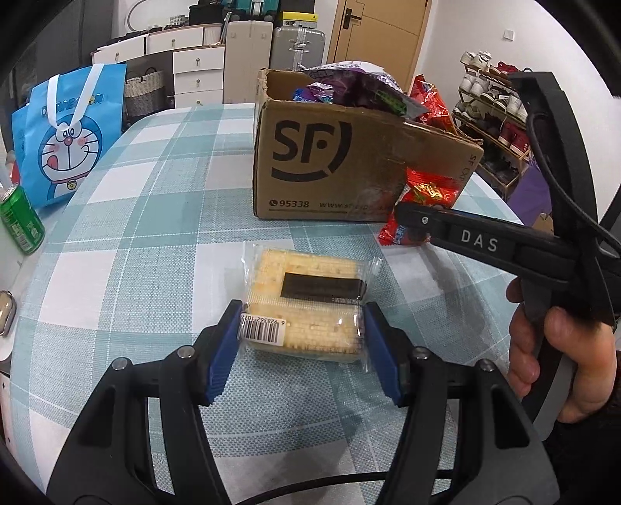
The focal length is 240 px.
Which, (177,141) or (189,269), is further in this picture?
(177,141)

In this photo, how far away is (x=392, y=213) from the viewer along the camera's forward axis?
0.208 meters

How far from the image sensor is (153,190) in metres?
0.228

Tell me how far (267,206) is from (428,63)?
285.5cm

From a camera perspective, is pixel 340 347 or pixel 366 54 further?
pixel 366 54

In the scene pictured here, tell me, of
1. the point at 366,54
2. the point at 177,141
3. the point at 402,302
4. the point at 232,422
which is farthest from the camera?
the point at 366,54

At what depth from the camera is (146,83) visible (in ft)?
3.671

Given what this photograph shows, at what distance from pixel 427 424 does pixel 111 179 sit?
36.9 centimetres

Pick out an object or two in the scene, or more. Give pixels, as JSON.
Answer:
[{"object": "clear-wrapped cracker pack", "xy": [307, 301]}]

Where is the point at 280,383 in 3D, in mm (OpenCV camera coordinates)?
(-14, 84, 126)

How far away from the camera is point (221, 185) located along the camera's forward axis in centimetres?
24.8

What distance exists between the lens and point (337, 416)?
115 mm

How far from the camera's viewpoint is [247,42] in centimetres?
112.5

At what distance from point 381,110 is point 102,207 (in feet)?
0.970

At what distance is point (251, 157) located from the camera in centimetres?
29.8

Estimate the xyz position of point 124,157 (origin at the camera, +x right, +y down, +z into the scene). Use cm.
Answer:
(-27.5, -13.2, 27.1)

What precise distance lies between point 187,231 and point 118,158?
233mm

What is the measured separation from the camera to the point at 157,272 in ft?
0.531
